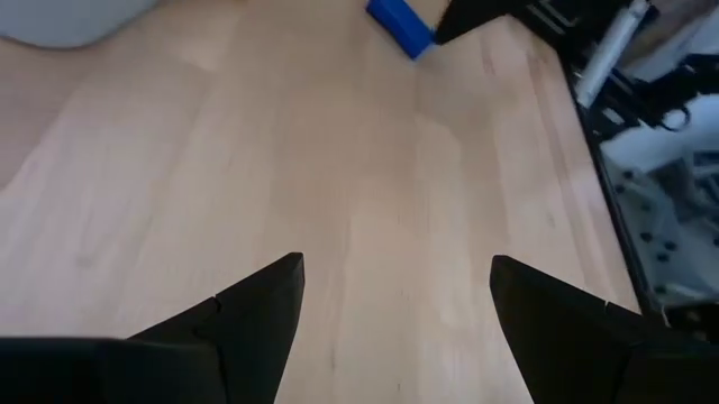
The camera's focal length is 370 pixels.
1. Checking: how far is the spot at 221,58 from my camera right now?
Around 208 millimeters.
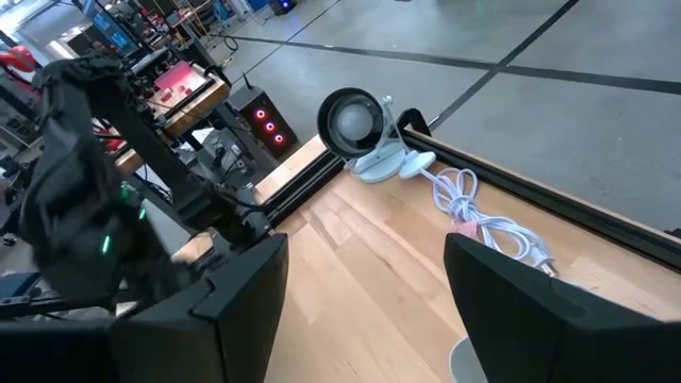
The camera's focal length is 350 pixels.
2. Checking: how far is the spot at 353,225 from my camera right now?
Around 601 millimeters.
